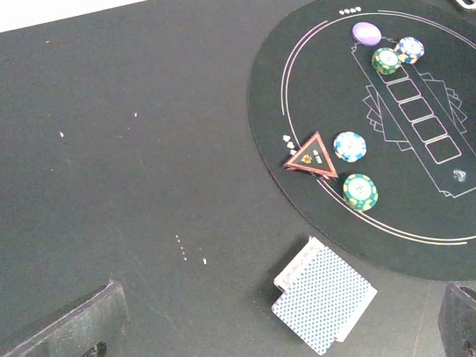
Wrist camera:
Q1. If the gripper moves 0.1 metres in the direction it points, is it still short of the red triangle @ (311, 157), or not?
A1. Yes.

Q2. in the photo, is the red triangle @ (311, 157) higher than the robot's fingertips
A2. Yes.

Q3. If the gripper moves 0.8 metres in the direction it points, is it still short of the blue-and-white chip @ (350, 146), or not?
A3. No.

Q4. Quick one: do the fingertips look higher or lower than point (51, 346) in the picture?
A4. Higher.

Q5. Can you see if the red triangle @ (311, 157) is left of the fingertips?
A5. No.

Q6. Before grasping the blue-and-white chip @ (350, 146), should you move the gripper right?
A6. Yes.

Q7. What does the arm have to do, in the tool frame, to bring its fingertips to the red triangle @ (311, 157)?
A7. Right by 0.032 metres, down by 0.080 metres and forward by 0.328 metres.

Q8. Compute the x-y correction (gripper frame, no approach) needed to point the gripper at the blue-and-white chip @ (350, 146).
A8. Right by 0.083 metres and down by 0.072 metres.

